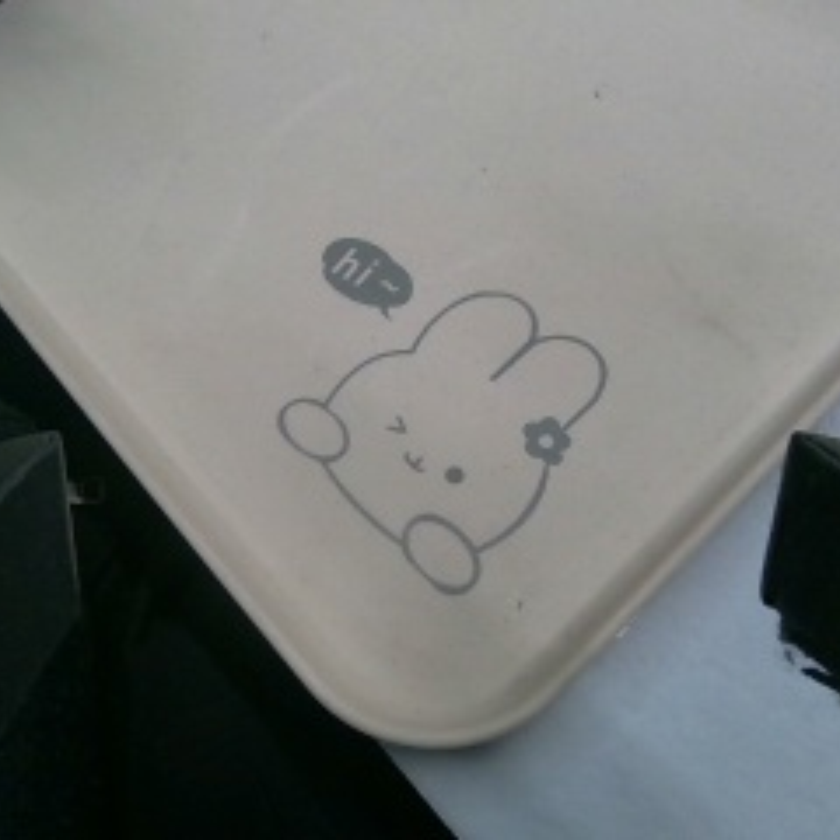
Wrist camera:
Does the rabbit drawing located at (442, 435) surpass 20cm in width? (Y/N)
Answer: N.
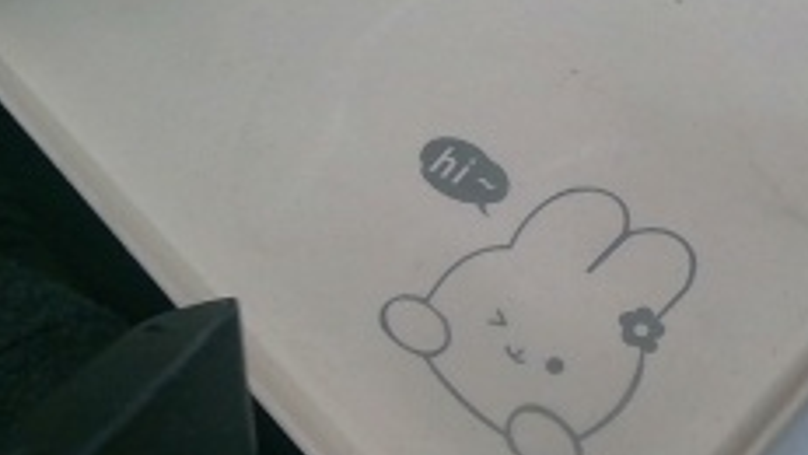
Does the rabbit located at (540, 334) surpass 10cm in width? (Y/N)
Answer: N.
